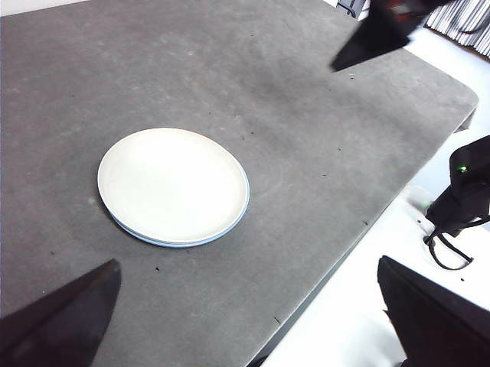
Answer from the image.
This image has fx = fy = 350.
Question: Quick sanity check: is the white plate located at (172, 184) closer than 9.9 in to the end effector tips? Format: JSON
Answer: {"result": false}

